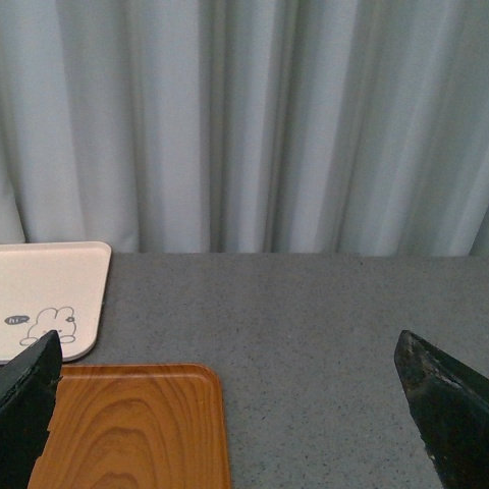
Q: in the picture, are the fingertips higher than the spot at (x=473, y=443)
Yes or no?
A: Yes
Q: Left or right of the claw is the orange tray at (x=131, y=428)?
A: Left
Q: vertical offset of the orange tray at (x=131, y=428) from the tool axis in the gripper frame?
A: Down: 11.0 in
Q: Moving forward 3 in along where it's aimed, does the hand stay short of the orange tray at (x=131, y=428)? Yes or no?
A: Yes
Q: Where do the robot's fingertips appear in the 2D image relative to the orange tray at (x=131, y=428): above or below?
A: Above
